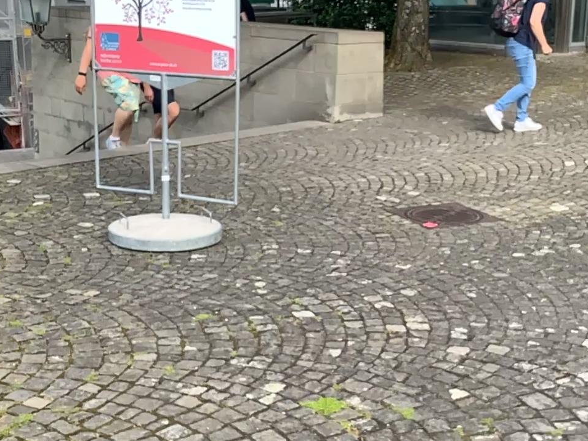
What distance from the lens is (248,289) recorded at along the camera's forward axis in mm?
4696

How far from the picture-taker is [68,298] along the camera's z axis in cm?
459

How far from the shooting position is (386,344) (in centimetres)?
399

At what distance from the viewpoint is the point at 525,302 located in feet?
14.7

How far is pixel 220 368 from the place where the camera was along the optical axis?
372 centimetres

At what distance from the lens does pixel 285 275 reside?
4.92 metres
